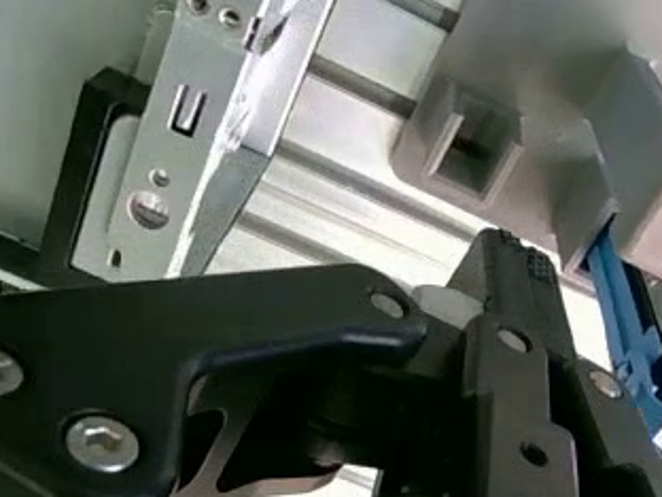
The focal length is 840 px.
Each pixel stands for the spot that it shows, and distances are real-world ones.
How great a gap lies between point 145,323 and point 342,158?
287mm

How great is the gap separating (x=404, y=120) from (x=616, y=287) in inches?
4.73

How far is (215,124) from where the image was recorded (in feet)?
0.626

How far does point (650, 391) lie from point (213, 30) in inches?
5.83

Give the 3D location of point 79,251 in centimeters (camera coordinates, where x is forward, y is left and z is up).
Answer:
(21.3, 6.0, -0.1)

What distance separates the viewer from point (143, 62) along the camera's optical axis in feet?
0.659

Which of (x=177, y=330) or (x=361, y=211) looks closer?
(x=177, y=330)

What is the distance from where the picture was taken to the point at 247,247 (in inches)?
15.79

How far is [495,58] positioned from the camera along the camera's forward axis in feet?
1.113

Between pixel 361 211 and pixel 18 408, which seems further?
pixel 361 211

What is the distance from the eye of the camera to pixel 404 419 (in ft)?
0.357

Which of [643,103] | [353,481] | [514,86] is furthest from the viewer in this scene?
[353,481]

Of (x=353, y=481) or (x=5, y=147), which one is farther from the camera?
(x=353, y=481)

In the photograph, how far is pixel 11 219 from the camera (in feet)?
0.740

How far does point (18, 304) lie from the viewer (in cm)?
8.8

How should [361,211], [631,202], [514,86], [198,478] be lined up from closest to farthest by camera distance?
[198,478]
[631,202]
[514,86]
[361,211]

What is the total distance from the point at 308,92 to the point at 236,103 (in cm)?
17.3

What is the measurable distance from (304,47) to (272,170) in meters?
0.060

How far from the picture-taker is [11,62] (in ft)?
0.681

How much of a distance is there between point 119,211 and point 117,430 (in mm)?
133

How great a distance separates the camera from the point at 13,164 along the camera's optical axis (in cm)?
21.9

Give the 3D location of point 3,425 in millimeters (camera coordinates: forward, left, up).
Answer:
(73, 27, -15)

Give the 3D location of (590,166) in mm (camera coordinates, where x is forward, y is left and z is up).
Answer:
(348, -110, 35)
